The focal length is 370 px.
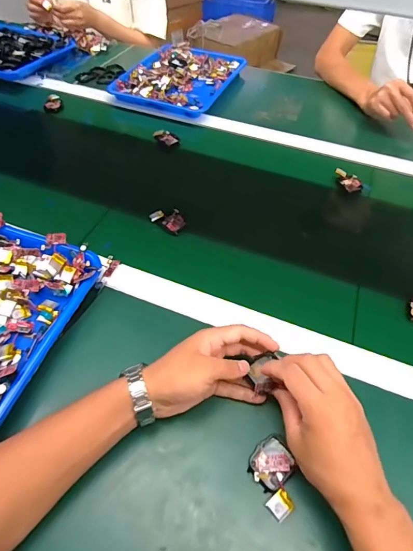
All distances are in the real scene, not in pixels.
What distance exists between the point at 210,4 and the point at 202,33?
0.351 meters

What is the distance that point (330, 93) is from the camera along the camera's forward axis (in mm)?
859

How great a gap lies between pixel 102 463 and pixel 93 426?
0.051 m

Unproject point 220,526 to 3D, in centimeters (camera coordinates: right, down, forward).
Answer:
(1.3, 22.6, 37.0)

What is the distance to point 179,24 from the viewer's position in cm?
213.9

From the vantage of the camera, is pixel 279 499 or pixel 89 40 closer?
pixel 279 499

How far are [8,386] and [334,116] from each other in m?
0.838

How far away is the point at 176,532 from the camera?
0.367m

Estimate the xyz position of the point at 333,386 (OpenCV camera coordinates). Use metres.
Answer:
(0.113, 0.095, 0.341)

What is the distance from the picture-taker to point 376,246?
122.0 cm

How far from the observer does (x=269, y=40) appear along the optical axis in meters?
2.022

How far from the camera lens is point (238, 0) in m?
2.167

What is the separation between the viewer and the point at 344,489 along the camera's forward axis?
32.0cm

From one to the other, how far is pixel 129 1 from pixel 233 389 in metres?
1.092

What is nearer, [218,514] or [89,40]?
[218,514]

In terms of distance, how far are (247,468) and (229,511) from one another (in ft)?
0.129

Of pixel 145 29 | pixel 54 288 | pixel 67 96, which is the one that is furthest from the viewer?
pixel 145 29

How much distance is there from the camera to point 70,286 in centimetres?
49.1

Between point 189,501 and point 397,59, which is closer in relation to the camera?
point 189,501

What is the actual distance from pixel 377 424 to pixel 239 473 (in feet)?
0.578

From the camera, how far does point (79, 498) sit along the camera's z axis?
1.208ft

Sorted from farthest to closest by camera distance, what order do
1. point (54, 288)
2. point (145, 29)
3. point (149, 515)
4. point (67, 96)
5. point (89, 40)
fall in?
point (145, 29)
point (89, 40)
point (67, 96)
point (54, 288)
point (149, 515)

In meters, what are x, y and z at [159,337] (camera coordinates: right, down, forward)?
(-0.065, 0.081, 0.530)
